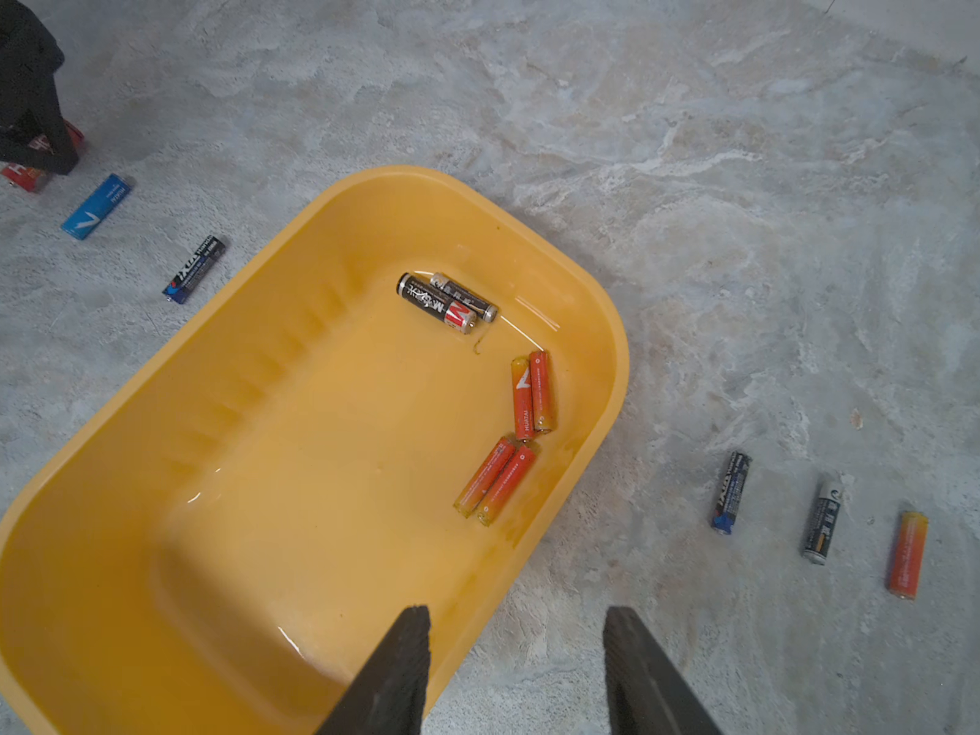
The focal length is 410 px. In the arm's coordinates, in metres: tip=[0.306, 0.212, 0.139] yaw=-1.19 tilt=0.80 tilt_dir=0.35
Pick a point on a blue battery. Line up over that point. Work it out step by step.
Blue battery: at (111, 192)
Where the gripper would land: (509, 577)
Offset right in the picture ≈ -0.258 m
Offset up in the picture ≈ 0.211 m
Picture right, in the arm's axes = (cos(yaw), sin(yaw)) = (cos(-1.19), sin(-1.19)) = (0.372, -0.928)
Picture up, in the arm's axes = (-sin(yaw), cos(yaw)) = (0.928, 0.372)
Move = offset right * picture right + offset up * picture up = -0.258 * (0.372, -0.928) + 0.211 * (0.928, 0.372) = (0.100, 0.318) m
Goal = tip + move = (0.306, 0.212) + (0.100, 0.318) = (0.406, 0.530) m
Distance to move = sqrt(0.100^2 + 0.318^2) = 0.333 m
Lined up to begin with (within 0.02 m)? 0.333 >= 0.02, so no
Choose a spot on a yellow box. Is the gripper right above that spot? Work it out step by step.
Yellow box: at (212, 552)
Where the gripper would land: (509, 577)
Offset right in the picture ≈ -0.153 m
Offset up in the picture ≈ 0.011 m
Picture right, in the arm's axes = (cos(yaw), sin(yaw)) = (cos(-1.19), sin(-1.19)) = (0.372, -0.928)
Picture up, in the arm's axes = (-sin(yaw), cos(yaw)) = (0.928, 0.372)
Move = offset right * picture right + offset up * picture up = -0.153 * (0.372, -0.928) + 0.011 * (0.928, 0.372) = (-0.047, 0.146) m
Goal = tip + move = (0.306, 0.212) + (-0.047, 0.146) = (0.259, 0.358) m
Distance to move = sqrt((-0.047)^2 + 0.146^2) = 0.153 m
Lined up (within 0.02 m)? 0.153 >= 0.02, so no
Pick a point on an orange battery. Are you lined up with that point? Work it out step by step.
Orange battery: at (478, 486)
Where the gripper would land: (509, 577)
Offset right in the picture ≈ -0.017 m
Offset up in the picture ≈ 0.043 m
Picture right, in the arm's axes = (cos(yaw), sin(yaw)) = (cos(-1.19), sin(-1.19)) = (0.372, -0.928)
Picture up, in the arm's axes = (-sin(yaw), cos(yaw)) = (0.928, 0.372)
Move = offset right * picture right + offset up * picture up = -0.017 * (0.372, -0.928) + 0.043 * (0.928, 0.372) = (0.034, 0.032) m
Goal = tip + move = (0.306, 0.212) + (0.034, 0.032) = (0.340, 0.244) m
Distance to move = sqrt(0.034^2 + 0.032^2) = 0.047 m
Lined up (within 0.02 m)? 0.047 >= 0.02, so no
